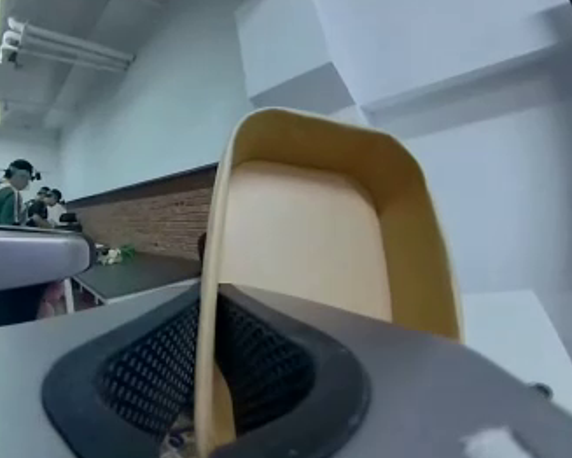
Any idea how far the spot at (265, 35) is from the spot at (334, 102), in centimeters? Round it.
about 43cm

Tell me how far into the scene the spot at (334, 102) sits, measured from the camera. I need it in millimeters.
about 979mm

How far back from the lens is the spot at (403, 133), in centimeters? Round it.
about 105cm

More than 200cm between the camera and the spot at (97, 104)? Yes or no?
yes

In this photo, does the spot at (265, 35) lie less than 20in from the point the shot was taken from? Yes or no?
no

